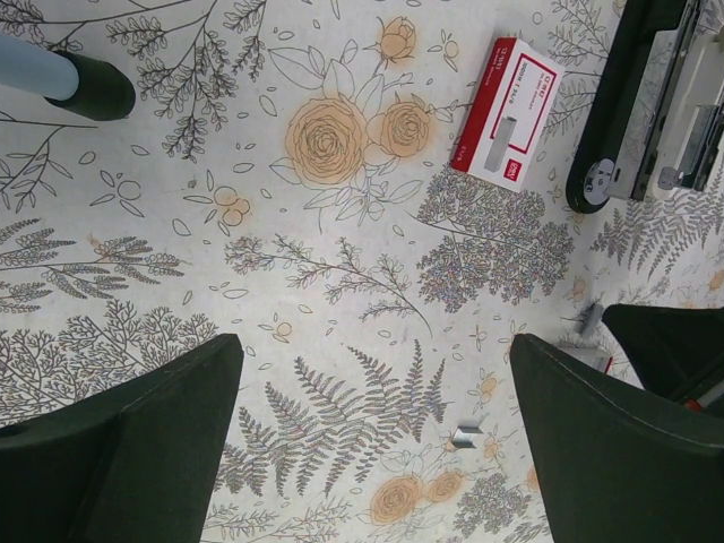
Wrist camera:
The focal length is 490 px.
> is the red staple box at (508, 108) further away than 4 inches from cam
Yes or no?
Yes.
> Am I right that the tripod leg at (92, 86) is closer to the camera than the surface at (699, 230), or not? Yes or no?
Yes.
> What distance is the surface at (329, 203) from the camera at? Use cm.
The surface at (329, 203) sits about 23.2 centimeters away.
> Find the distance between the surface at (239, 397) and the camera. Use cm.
Somewhere near 24.6 centimeters.
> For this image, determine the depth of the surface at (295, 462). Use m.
Roughly 0.276 meters from the viewpoint.
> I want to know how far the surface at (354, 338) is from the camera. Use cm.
It's about 26.5 centimeters away.
